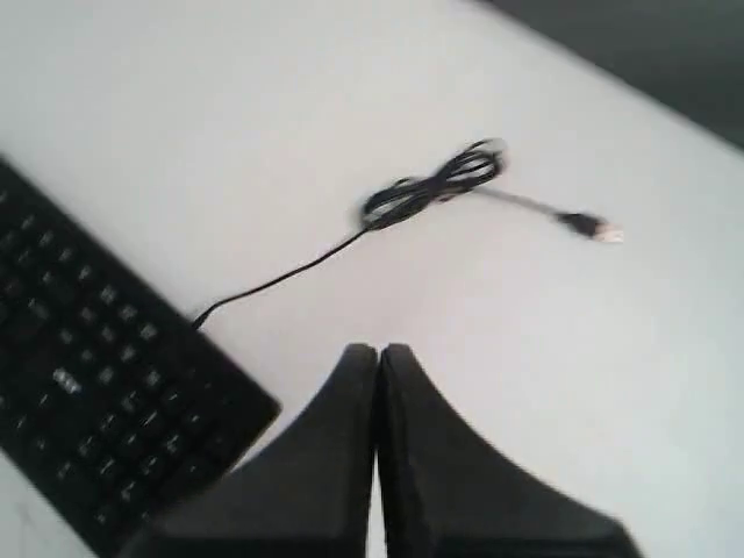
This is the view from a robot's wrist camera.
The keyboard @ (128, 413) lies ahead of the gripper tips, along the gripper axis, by 20cm.
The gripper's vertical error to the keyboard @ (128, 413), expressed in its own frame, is 14cm down.
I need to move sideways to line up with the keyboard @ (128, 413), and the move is 15cm left.
